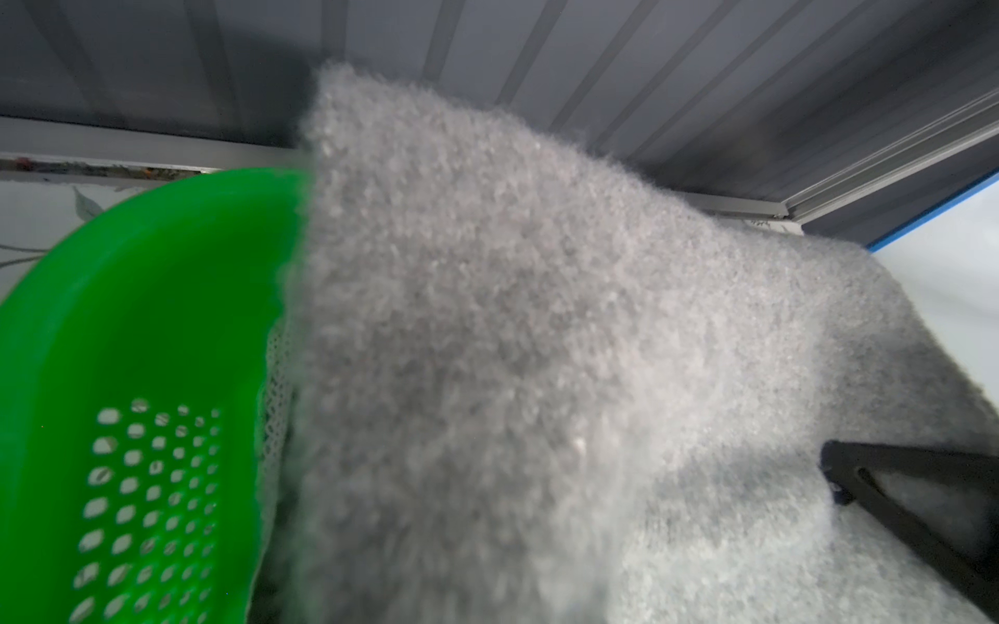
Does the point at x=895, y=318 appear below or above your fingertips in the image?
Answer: above
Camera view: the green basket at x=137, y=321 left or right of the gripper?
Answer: left
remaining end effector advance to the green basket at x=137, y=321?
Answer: 1.1 in
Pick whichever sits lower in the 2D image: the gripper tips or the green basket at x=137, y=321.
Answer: the gripper tips
